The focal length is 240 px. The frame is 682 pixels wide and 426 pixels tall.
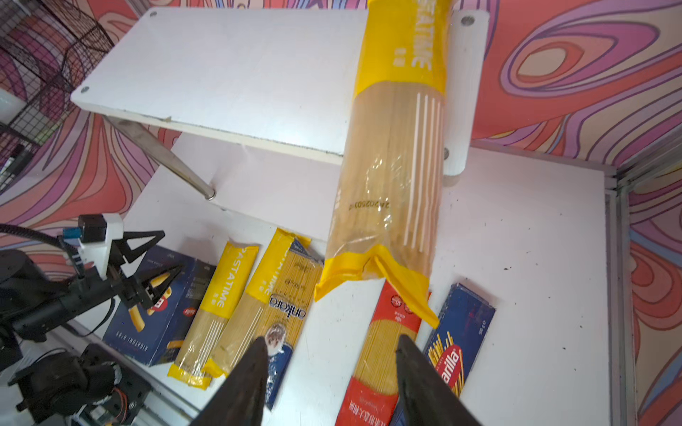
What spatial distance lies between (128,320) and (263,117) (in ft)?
1.703

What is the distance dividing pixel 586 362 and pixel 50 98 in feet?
3.404

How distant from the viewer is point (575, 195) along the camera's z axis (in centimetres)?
49.4

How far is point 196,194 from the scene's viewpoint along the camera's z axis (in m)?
0.673

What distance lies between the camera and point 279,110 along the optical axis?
246mm

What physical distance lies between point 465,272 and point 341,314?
0.258m

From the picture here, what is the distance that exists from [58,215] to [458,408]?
0.908 metres

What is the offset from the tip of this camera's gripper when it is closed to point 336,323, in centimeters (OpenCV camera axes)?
(2.0, 16.0, 38.7)

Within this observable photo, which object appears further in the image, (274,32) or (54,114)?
(54,114)

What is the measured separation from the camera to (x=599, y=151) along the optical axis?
1.670ft

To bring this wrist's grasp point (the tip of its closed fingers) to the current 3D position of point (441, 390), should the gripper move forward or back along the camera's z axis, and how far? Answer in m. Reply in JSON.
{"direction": "back", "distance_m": 0.030}

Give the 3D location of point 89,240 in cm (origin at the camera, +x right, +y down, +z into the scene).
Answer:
(-34.1, 3.8, 34.3)

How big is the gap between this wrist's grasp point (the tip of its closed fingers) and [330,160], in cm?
16.0

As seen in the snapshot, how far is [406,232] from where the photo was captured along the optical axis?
13.3 cm

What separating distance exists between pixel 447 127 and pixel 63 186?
0.872 m

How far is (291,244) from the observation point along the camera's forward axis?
529mm

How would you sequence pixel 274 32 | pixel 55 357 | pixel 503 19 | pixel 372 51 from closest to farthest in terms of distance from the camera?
1. pixel 372 51
2. pixel 274 32
3. pixel 503 19
4. pixel 55 357

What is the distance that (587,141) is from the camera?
0.500 meters

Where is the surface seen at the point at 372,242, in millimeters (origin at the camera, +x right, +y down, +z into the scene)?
(25, 16, 134)

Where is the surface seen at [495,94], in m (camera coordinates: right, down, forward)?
(0.351, -0.230, 0.497)

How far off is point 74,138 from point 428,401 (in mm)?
885

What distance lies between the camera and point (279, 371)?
449 millimetres

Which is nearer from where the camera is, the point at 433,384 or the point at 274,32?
the point at 433,384

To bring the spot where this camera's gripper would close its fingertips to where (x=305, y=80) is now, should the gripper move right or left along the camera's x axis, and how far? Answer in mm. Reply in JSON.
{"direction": "left", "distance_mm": 22}

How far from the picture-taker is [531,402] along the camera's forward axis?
0.384 meters

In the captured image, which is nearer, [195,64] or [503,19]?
[195,64]

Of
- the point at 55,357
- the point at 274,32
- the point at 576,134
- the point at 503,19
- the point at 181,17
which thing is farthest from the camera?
the point at 576,134
